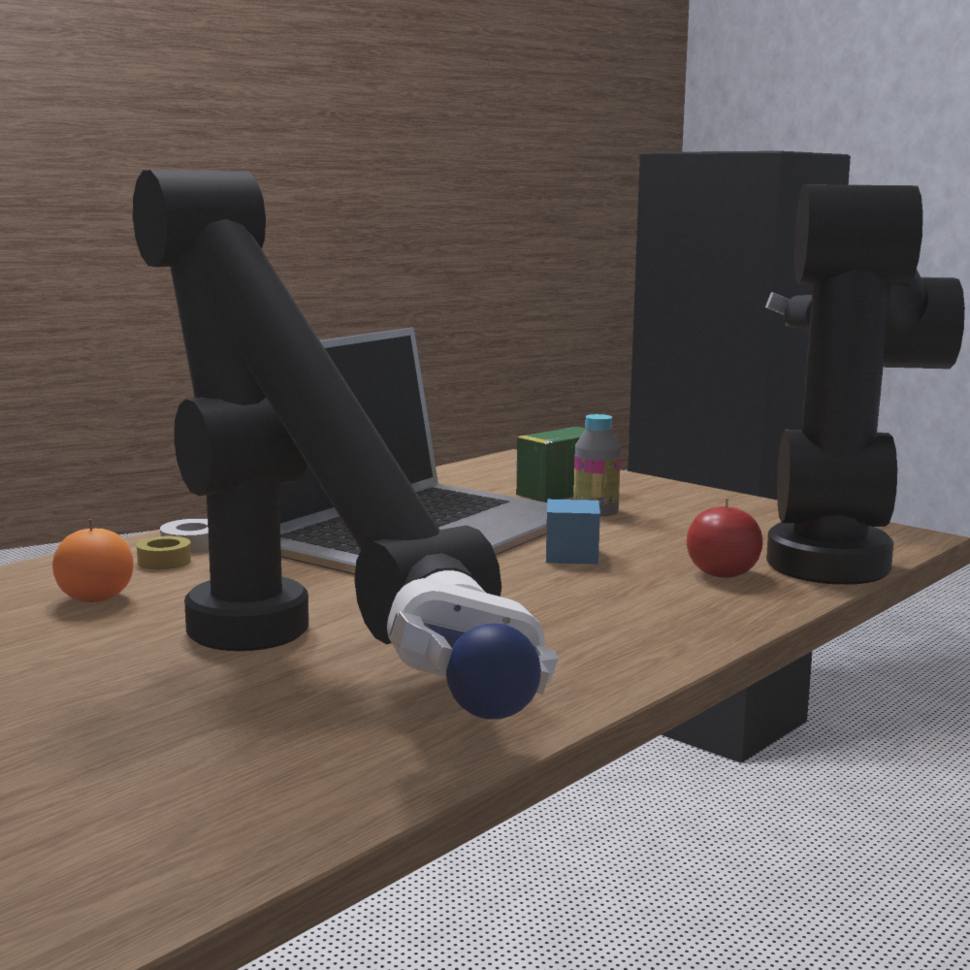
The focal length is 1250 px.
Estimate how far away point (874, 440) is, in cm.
118.9
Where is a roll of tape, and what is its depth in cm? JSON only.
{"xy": [163, 552], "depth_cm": 120.5}
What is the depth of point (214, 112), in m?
4.092
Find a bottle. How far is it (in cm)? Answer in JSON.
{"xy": [598, 465], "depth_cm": 140.3}
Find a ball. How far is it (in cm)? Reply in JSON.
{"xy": [494, 671], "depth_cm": 71.8}
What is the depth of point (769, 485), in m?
2.494
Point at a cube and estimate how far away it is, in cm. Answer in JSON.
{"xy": [572, 532], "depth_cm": 123.4}
